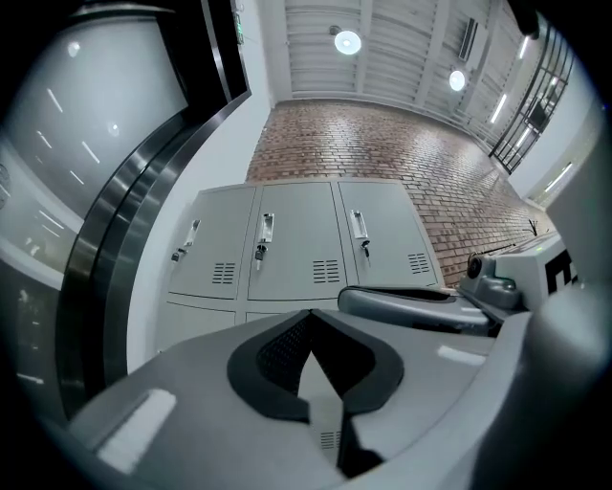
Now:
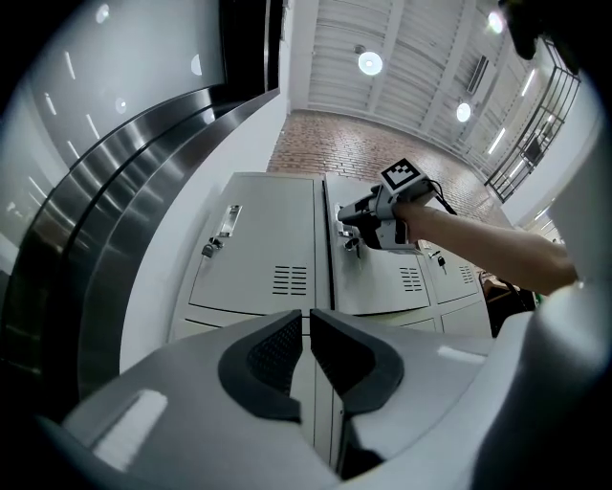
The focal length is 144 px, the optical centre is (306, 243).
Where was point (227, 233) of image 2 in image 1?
[190, 243]
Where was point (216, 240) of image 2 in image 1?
[181, 249]
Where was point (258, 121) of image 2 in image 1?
[226, 132]
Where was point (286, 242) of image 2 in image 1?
[224, 245]
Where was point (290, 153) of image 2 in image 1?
[270, 151]
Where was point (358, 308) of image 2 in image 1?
[268, 294]
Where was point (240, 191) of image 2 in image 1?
[201, 208]
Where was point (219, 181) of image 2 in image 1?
[188, 200]
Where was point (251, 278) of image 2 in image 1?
[201, 273]
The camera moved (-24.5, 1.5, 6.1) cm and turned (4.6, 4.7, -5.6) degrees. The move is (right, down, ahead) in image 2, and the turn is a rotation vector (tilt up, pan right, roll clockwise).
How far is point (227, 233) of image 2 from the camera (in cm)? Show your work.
Match in image 1: (190, 243)
Lens distortion: too large to triangulate
Estimated depth ≈ 32.9 cm
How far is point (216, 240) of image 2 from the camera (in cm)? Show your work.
Match in image 1: (181, 249)
Lens distortion: too large to triangulate
Estimated depth ≈ 29.0 cm
